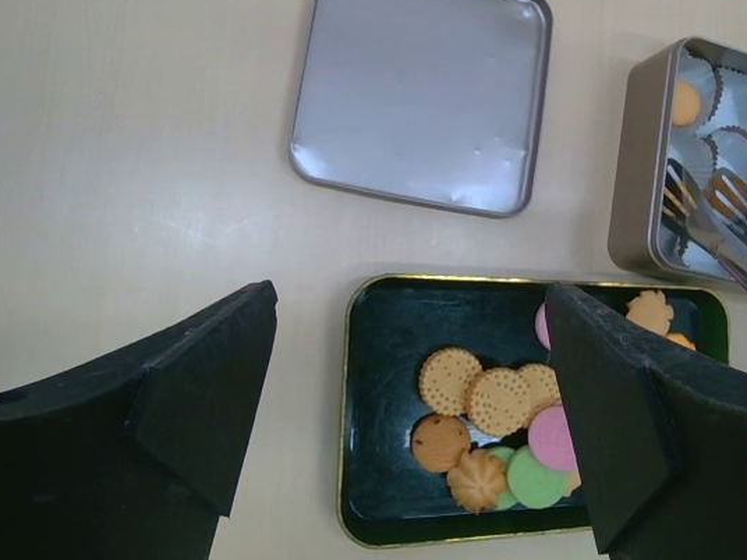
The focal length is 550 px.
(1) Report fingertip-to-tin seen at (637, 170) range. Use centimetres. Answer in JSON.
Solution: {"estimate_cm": 33.0}
